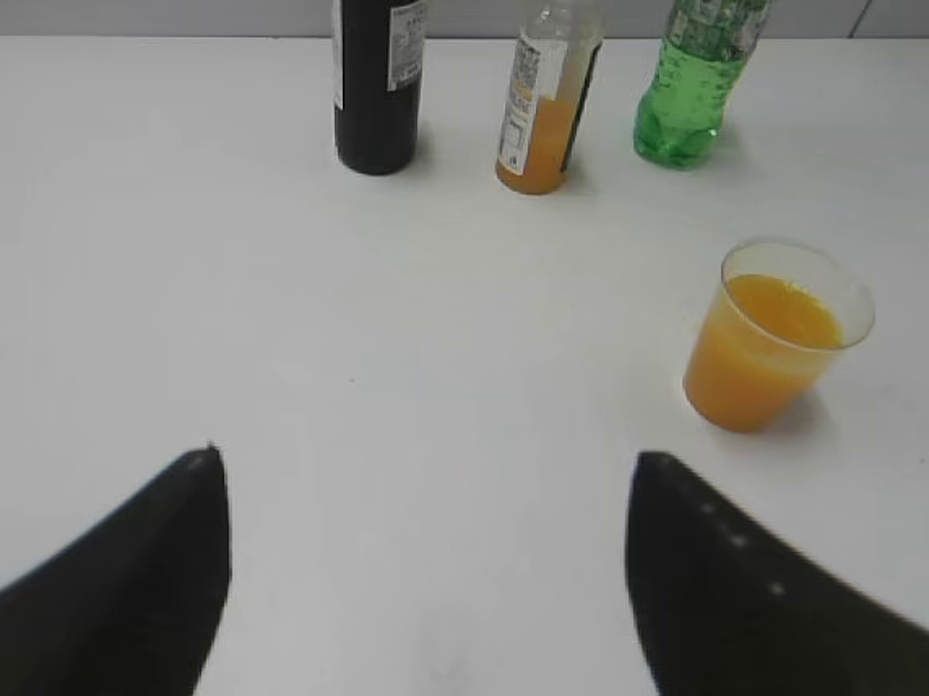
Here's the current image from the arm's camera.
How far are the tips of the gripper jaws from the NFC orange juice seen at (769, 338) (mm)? Close to 311 mm.
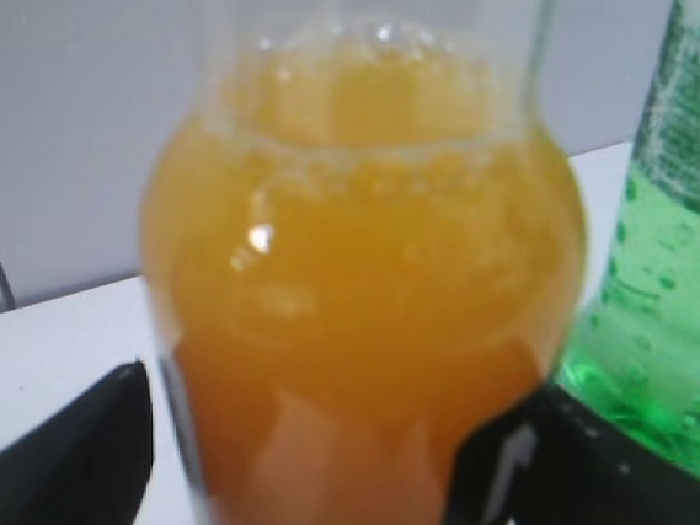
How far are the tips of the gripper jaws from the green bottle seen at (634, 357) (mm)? Close to 87 mm.
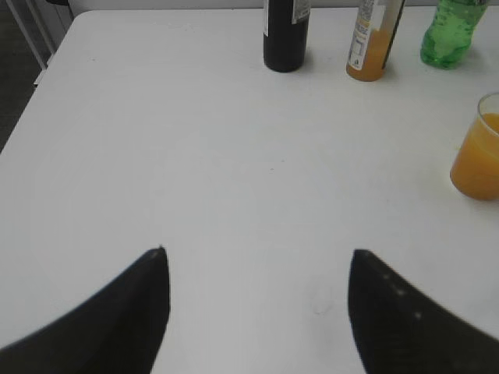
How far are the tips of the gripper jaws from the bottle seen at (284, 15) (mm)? Close to 418 mm.
